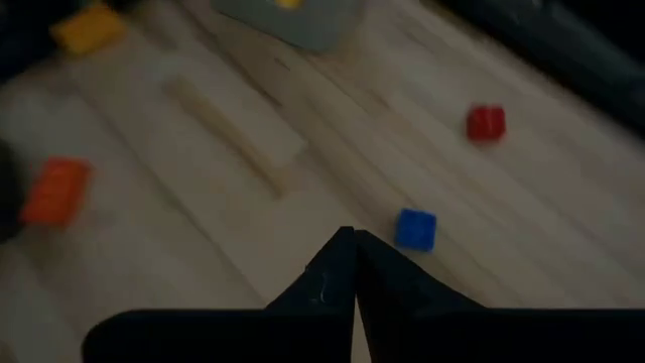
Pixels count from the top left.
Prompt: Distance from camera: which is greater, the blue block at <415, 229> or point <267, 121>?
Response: point <267, 121>

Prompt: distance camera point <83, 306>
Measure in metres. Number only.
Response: 0.294

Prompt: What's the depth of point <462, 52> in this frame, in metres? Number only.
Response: 0.385

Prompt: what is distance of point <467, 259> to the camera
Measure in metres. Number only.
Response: 0.302

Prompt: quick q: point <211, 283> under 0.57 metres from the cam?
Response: Yep.

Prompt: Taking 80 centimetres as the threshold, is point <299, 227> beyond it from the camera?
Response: Nope.

